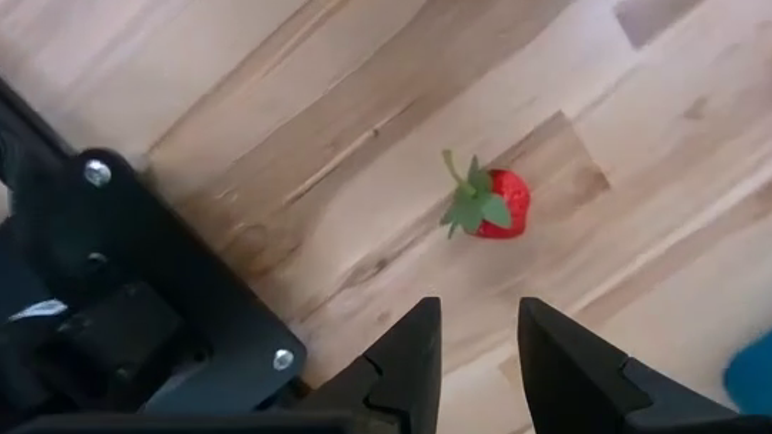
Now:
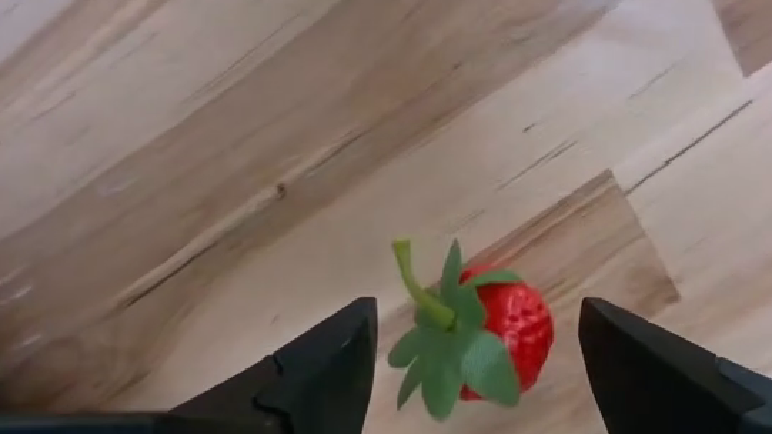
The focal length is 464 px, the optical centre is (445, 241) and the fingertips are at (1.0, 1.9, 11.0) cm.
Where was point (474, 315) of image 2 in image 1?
[487, 186]
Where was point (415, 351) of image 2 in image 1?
[455, 215]
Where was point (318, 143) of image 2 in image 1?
[394, 106]
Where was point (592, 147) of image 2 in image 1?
[549, 98]
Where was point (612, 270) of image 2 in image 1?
[567, 171]
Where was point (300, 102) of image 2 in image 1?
[384, 83]
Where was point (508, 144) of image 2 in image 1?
[500, 100]
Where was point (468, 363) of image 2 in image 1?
[486, 212]
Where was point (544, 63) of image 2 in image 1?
[517, 54]
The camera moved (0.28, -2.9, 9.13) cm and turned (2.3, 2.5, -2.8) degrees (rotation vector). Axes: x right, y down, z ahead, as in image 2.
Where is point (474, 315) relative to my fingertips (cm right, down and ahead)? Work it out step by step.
In image 1: (487, 186)
Lens distortion: small
Corrected for the turn = (487, 186) rotated by (-2.3, -2.5, 2.8) degrees = (469, 207)
Shift in y = 207 - 315 = -108 px
Pixels from centre = 207 - 241 = -34 px
Depth = (focal length * move down - pixels from centre * move ahead) / shift = (464 * (-2.9) - (-34) * 9.13) / (-108) = (-1345.6 - (-310.42)) / (-108) = -1035.18 / (-108) = 9.6 cm
Right of the camera = (x - centre x) * depth / focal length = (474 - 445) * 9.6 / 464 = 0.6 cm
Down from the camera = (y - centre y) * depth / focal length = (315 - 241) * 9.6 / 464 = 1.5 cm
Offset = (right, down, depth) - fingertips = (0.6, 1.5, 9.6) - (1.0, 1.9, 11.0) = (-0.4, -0.4, -1.4) cm
Is that point where the fingertips would close? yes
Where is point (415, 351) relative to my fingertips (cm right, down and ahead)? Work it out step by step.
In image 1: (455, 215)
Lens distortion: small
Corrected for the turn = (455, 215) rotated by (-2.3, -2.5, 2.8) degrees = (436, 234)
Shift in y = 234 - 351 = -117 px
Pixels from centre = 234 - 241 = -7 px
Depth = (focal length * move down - pixels from centre * move ahead) / shift = (464 * (-2.9) - (-7) * 9.13) / (-117) = (-1345.6 - (-63.91)) / (-117) = -1281.69 / (-117) = 11.0 cm
Right of the camera = (x - centre x) * depth / focal length = (415 - 445) * 11.0 / 464 = -0.7 cm
Down from the camera = (y - centre y) * depth / focal length = (351 - 241) * 11.0 / 464 = 2.6 cm
Offset = (right, down, depth) - fingertips = (-0.7, 2.6, 11.0) - (1.0, 1.9, 11.0) = (-1.7, 0.7, 0.0) cm
Is that point where the fingertips would close? yes
